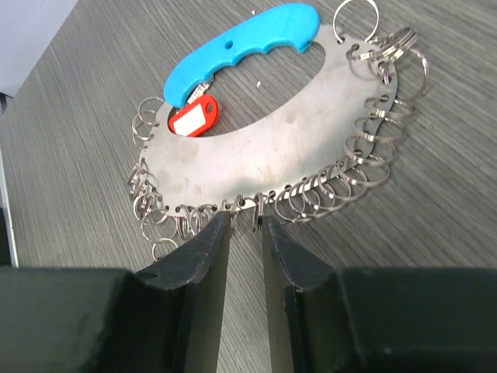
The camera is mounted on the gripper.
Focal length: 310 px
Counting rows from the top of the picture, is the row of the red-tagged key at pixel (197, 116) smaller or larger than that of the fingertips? smaller
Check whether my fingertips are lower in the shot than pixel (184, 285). no
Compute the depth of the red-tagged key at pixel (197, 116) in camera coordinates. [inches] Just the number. 7.8
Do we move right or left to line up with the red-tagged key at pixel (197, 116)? left
